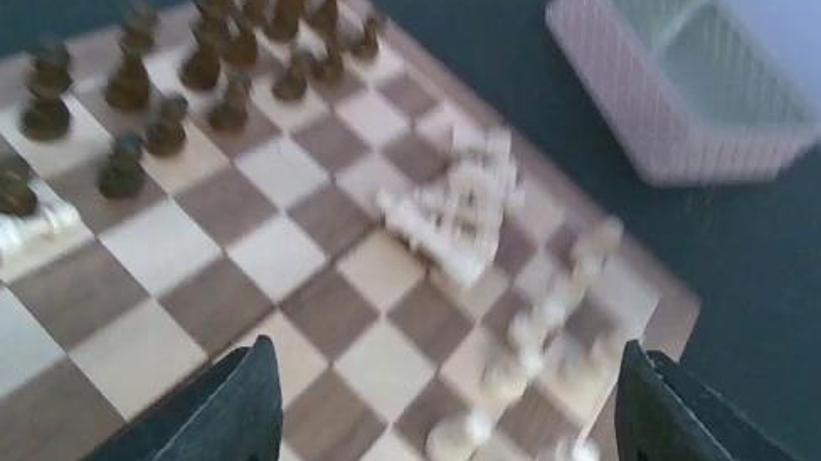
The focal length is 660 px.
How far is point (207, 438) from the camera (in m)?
0.07
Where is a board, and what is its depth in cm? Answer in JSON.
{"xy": [251, 236], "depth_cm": 25.3}
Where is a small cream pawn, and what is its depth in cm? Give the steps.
Position in the image: (453, 439)
Endpoints: (442, 421), (473, 452)
Span in the image = √((473 − 442)² + (452 − 421)²) = 44 px
True span ≈ 1.5 cm
Distance = focal length × true span ÷ span in the image = 660 × 1.5 ÷ 44 = 22.5 cm
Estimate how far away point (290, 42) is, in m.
0.33
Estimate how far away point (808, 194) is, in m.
0.53
